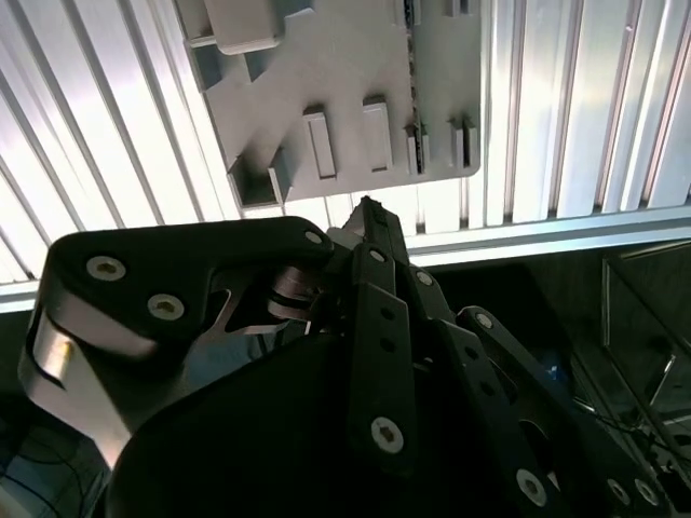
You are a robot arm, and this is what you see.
Looking at this photo, is point (479, 172) farther from the camera than point (412, 55)?
yes

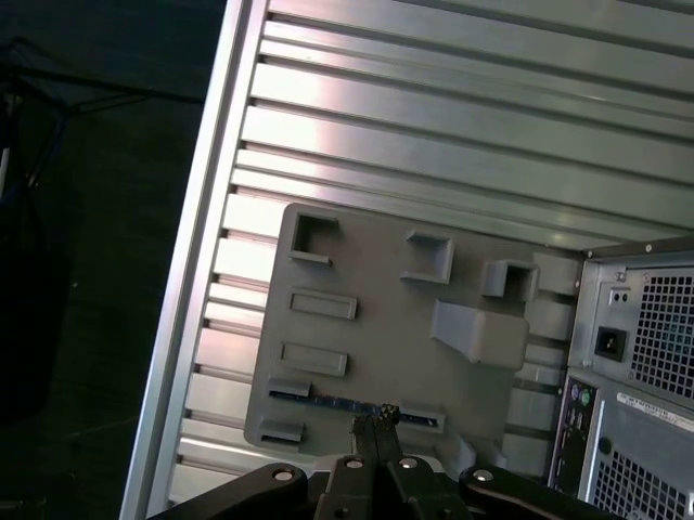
Looking at this photo, is point (192, 65) farther from the camera than point (664, 338)?
yes

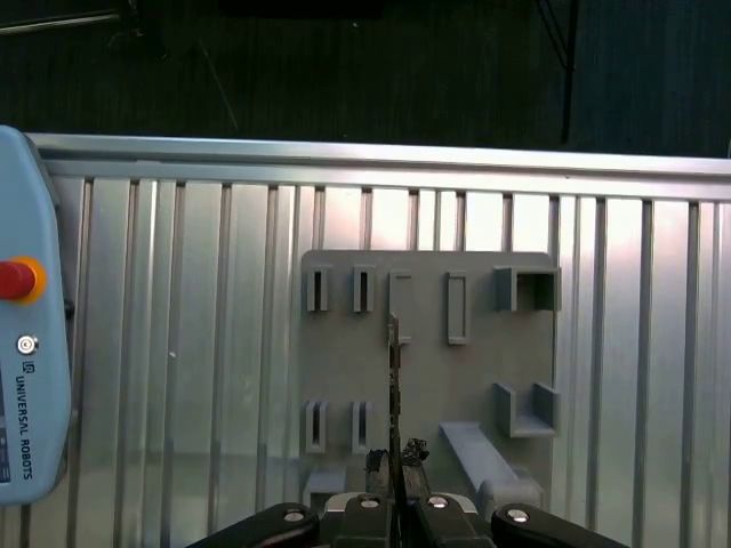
Looking at this photo, is point (384, 27) farther from the camera than point (193, 470)?
yes

